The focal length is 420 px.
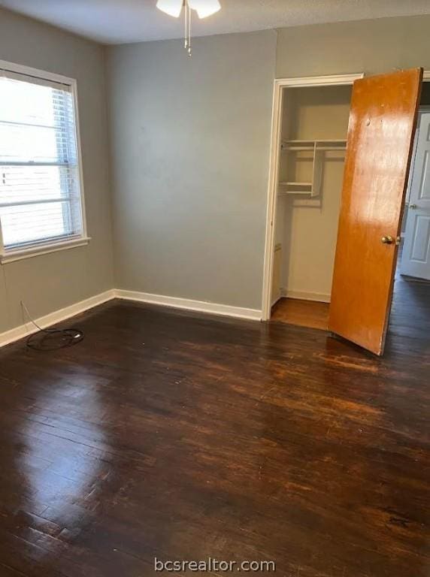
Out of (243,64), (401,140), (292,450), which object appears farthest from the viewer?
(243,64)

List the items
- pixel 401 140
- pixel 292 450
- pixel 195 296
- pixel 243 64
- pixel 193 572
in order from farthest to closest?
pixel 195 296 > pixel 243 64 > pixel 401 140 > pixel 292 450 > pixel 193 572

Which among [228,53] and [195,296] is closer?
[228,53]

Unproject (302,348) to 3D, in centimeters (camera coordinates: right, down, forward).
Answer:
(74, 51, 354)

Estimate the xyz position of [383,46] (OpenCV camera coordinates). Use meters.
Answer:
(1.31, -1.88, 3.25)

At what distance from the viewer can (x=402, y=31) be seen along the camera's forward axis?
3178 mm

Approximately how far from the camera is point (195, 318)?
4.23m

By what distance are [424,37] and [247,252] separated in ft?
7.23

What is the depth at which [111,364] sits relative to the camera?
126 inches

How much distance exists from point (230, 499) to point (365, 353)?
2006 mm

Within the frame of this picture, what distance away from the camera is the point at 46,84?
141 inches

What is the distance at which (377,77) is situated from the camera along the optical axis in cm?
310

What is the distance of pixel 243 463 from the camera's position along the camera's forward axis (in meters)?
2.15

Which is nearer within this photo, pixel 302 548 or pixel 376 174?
pixel 302 548

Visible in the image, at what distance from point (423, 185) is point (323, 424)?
14.2 feet

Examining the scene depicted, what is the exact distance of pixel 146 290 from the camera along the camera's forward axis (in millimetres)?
4691

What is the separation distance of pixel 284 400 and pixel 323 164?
281cm

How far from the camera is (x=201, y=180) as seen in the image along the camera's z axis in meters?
4.12

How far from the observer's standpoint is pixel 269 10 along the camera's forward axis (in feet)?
9.98

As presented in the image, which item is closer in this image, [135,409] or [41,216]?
[135,409]

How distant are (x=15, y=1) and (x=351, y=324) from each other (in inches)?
138

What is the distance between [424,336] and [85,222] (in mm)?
3464

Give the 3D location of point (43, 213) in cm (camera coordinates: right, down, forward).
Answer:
(-156, -68, 379)
